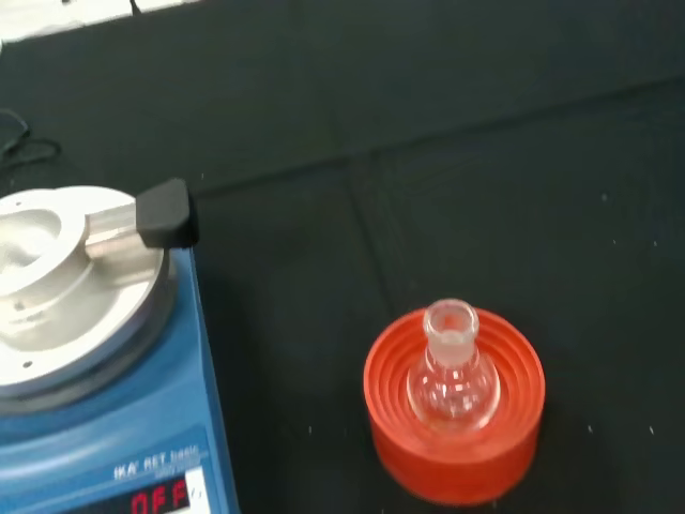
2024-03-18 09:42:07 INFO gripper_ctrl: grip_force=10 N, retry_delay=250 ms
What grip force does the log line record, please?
10 N
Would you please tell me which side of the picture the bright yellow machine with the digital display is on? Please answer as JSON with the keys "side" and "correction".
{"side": "left", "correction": "The machine with the digital display is blue, not bright yellow."}
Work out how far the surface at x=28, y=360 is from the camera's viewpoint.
13.2 in
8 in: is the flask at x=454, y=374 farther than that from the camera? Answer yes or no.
Yes
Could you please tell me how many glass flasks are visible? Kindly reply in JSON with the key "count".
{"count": 1}
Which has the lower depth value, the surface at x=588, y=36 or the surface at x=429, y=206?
The surface at x=429, y=206
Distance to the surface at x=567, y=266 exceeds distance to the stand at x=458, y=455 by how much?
5.1 in
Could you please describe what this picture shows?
A clear round-bottom flask rests in a red-orange ring stand on a black surface, to the right of a blue IKA RET basic device with a metal top and a display reading OFF.
